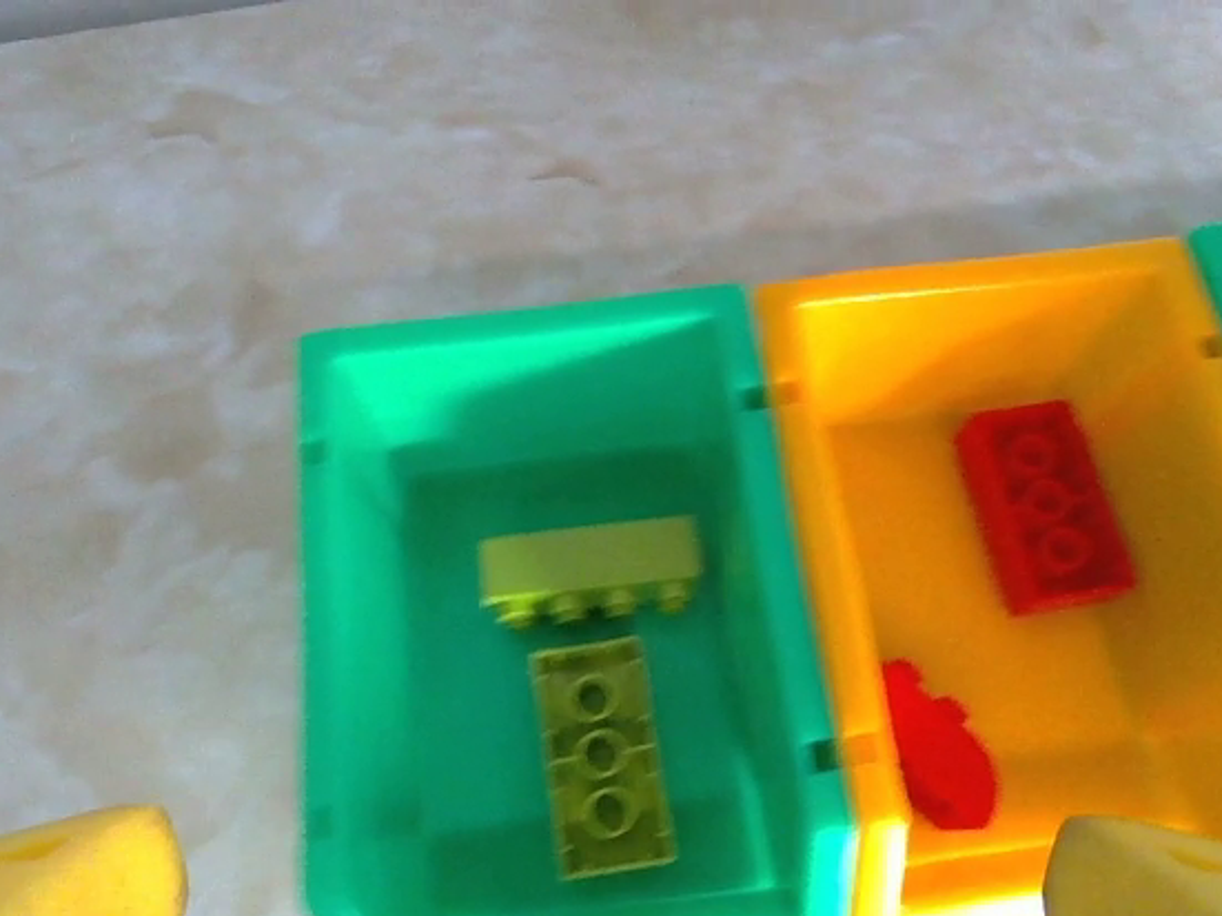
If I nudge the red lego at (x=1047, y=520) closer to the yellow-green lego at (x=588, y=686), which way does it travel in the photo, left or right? left
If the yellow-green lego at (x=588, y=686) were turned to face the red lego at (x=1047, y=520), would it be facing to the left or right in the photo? right
